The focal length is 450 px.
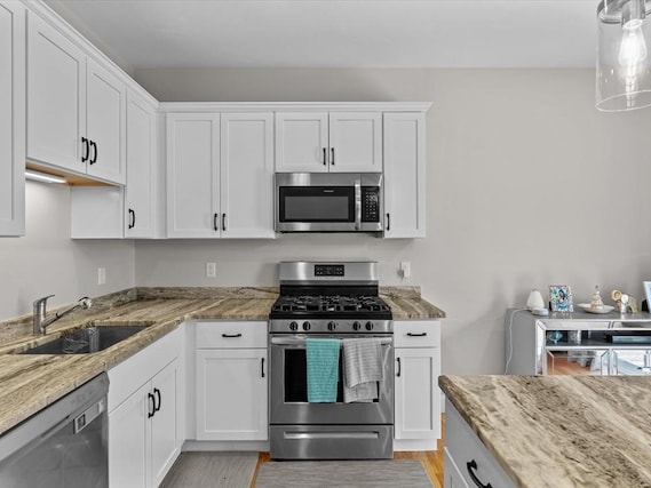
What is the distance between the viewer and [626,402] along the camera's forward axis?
1197 millimetres

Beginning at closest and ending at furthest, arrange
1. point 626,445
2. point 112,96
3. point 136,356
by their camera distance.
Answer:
point 626,445
point 136,356
point 112,96

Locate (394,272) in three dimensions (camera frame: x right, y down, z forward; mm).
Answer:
(536, 223, 3495)

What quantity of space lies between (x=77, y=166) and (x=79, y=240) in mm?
847

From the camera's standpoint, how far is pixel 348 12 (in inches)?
103

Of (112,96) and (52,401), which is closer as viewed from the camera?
(52,401)

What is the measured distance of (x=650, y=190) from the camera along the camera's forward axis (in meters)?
3.48

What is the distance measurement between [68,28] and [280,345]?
1.96 meters

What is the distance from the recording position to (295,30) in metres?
2.86

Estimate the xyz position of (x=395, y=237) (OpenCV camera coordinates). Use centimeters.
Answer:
(50, -5, 320)

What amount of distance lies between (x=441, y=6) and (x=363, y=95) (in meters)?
1.02

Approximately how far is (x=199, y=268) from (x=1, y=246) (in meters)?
1.52

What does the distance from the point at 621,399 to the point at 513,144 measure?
2.65m

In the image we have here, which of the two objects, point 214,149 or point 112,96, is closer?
point 112,96

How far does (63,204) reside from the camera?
2637mm

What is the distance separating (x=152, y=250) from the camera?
3514 millimetres

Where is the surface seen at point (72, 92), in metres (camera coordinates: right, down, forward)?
(-1.16, -0.70, 2.07)

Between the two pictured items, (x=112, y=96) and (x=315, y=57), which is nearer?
(x=112, y=96)

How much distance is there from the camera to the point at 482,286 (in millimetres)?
3501

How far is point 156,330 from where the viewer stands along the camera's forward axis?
88.6 inches

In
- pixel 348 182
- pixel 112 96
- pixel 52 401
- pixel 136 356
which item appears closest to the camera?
pixel 52 401

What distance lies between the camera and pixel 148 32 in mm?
2895

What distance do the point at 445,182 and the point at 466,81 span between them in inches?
31.6
